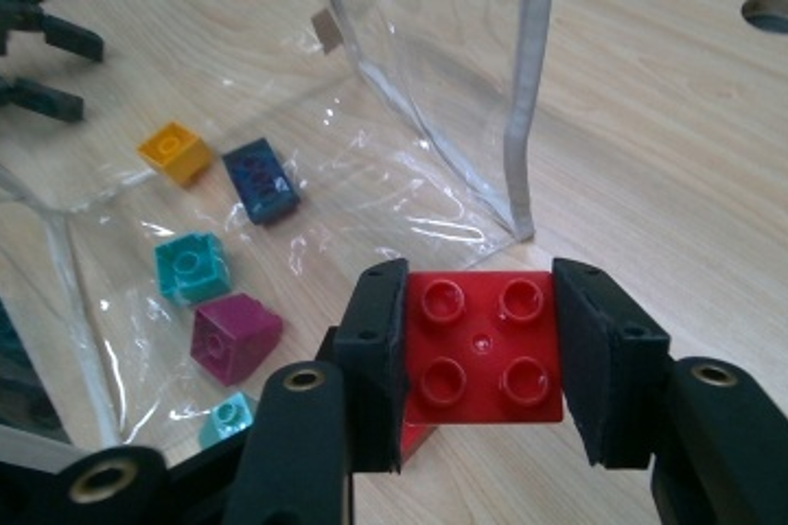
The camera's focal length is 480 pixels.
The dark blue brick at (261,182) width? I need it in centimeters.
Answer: Roughly 3.1cm
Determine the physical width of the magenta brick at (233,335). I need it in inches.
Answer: Roughly 1.6in
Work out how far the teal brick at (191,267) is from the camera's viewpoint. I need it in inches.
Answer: Roughly 10.5in
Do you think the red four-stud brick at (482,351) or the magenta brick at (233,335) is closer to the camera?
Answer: The red four-stud brick
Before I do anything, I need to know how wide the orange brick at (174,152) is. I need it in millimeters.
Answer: Roughly 39mm
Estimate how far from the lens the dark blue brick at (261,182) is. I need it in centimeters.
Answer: Roughly 29.7cm
